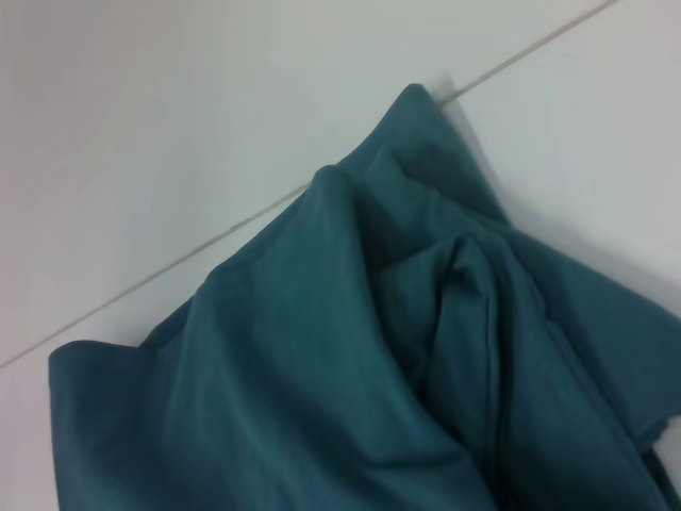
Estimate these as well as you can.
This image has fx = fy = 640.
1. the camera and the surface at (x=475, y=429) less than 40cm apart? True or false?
true
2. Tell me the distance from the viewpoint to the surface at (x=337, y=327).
~28cm
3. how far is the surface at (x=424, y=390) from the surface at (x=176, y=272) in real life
~21cm
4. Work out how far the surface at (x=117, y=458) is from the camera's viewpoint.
~32cm
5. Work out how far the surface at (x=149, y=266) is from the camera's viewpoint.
~42cm
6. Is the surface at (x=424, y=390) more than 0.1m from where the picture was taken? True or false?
true
